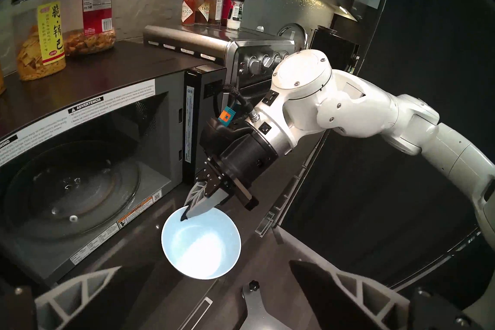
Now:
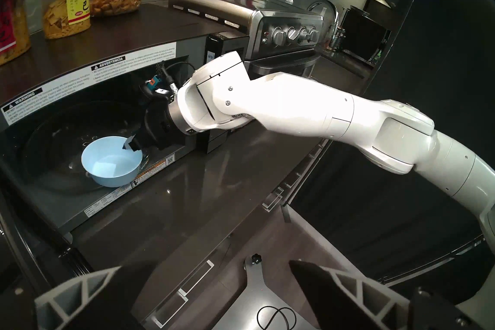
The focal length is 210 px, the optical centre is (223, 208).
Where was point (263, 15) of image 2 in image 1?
[238, 45]
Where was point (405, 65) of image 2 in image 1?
[378, 77]
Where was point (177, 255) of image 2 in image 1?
[173, 298]
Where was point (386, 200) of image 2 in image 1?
[375, 211]
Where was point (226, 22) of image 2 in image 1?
[202, 55]
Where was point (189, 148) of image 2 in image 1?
[176, 183]
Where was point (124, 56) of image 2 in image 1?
[102, 97]
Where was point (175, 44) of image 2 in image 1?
[153, 81]
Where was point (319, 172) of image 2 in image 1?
[305, 191]
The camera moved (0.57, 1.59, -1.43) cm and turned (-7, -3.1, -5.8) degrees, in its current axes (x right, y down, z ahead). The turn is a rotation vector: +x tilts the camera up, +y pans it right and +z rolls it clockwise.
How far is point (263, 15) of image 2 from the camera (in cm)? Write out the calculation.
Match in image 1: (238, 45)
Lens distortion: too large to triangulate
Depth by eye ≈ 39.2 cm
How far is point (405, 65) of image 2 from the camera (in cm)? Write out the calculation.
Match in image 1: (378, 77)
Lens distortion: too large to triangulate
Depth by eye ≈ 60.1 cm
